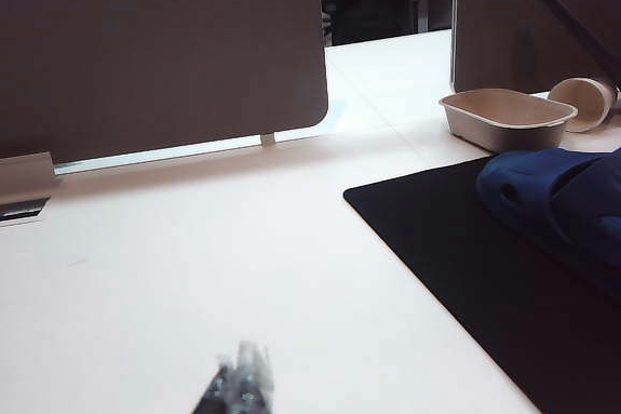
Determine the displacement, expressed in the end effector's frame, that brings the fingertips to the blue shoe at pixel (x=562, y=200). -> 23.6 cm right, 14.6 cm down, 28.5 cm forward.
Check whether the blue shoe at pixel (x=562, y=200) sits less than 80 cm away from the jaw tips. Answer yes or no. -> Yes.
